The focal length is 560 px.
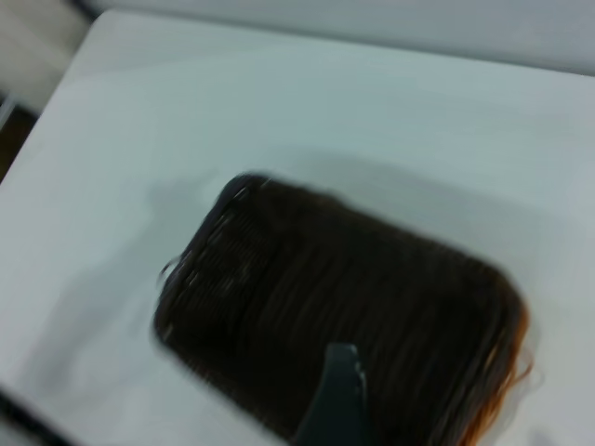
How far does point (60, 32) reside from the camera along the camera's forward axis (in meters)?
1.045

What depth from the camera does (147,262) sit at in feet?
2.525

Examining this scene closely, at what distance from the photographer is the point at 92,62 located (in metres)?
1.007

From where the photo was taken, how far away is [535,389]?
525 millimetres

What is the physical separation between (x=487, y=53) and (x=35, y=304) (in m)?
0.700

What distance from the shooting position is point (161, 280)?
74.8 centimetres

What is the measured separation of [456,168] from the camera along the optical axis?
0.649 metres

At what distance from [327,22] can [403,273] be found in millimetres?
393

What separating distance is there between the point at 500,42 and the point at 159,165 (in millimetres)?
489

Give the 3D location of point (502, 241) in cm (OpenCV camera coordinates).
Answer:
(22.0, 1.4, 59.6)

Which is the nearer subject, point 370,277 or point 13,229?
point 370,277

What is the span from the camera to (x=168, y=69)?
917 mm

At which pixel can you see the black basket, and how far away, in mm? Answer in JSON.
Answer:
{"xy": [344, 307], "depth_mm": 600}

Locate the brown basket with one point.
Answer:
(506, 390)

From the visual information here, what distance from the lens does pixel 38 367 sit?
2.548 feet

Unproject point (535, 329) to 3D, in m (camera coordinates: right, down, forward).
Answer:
(0.232, 0.097, 0.547)

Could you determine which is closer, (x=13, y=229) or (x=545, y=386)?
(x=545, y=386)

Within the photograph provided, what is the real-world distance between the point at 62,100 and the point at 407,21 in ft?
2.039
